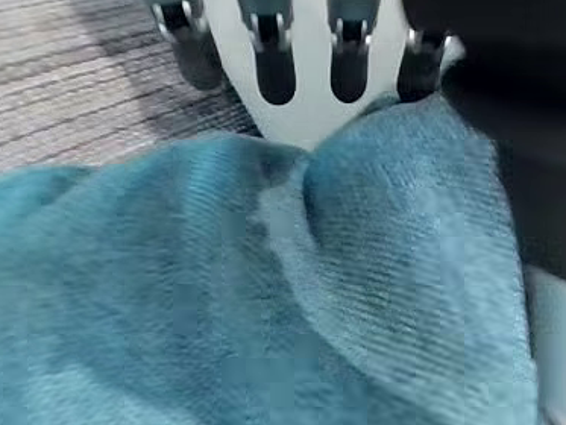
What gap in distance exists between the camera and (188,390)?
0.124 m

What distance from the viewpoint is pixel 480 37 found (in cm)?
5.6

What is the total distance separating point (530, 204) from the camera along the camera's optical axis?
63mm

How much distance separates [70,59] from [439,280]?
14.68 inches

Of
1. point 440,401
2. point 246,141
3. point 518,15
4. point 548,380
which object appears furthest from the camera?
point 246,141

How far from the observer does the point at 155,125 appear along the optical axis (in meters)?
0.429

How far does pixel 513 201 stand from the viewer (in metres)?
0.066

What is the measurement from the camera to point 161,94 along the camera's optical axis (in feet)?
1.435

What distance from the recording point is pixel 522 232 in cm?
6.7

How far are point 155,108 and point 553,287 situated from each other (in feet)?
1.339

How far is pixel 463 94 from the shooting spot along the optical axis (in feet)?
0.208

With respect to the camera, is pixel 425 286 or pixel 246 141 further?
pixel 246 141

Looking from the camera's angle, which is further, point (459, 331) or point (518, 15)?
point (459, 331)

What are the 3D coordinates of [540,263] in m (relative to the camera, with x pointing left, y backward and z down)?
(-0.038, -0.066, 0.007)

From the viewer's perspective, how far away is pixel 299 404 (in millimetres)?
119

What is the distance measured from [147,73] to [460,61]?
0.406 m

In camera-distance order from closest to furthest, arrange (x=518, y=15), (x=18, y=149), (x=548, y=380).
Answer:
(x=518, y=15) < (x=548, y=380) < (x=18, y=149)

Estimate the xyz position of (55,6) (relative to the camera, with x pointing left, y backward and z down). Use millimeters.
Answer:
(175, -400, -159)

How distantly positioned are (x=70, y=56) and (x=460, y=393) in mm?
393

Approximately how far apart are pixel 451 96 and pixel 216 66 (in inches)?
4.91

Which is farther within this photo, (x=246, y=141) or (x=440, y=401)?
(x=246, y=141)

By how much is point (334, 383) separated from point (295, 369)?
0.011 m

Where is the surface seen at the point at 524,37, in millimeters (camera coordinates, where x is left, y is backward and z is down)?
(-26, -51, -19)
